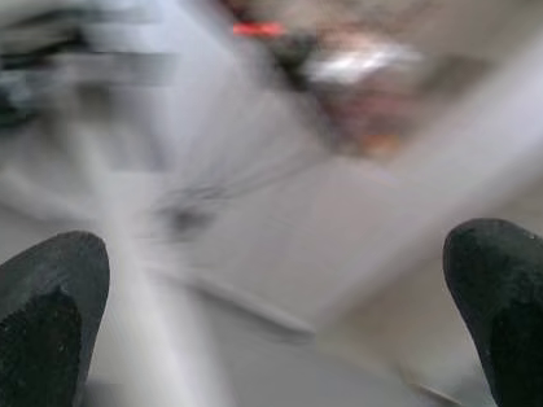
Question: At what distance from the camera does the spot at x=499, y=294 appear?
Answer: ~8 centimeters

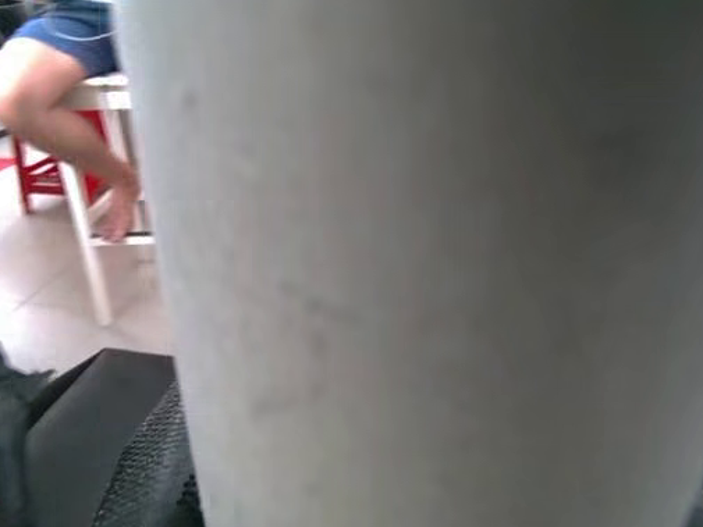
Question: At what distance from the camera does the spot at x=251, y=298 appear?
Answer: ~5 centimeters

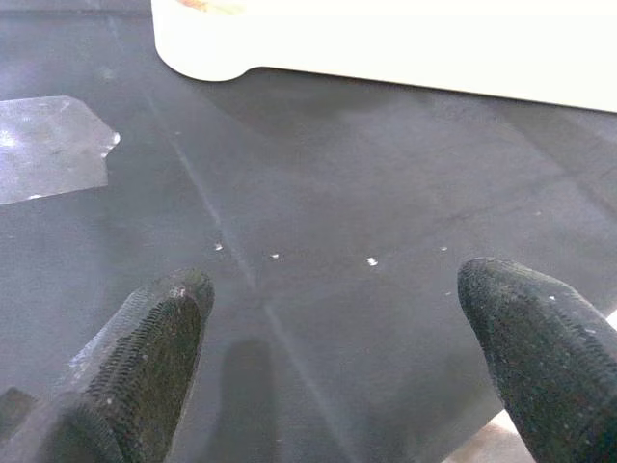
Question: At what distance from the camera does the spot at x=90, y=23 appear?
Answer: ~23 centimeters

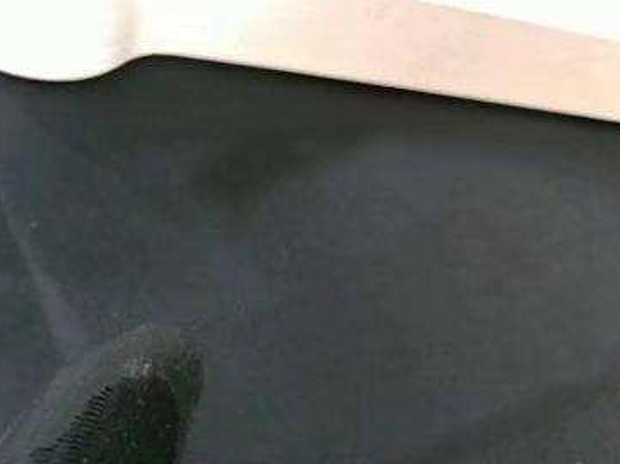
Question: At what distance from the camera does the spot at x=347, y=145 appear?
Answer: ~24 centimeters

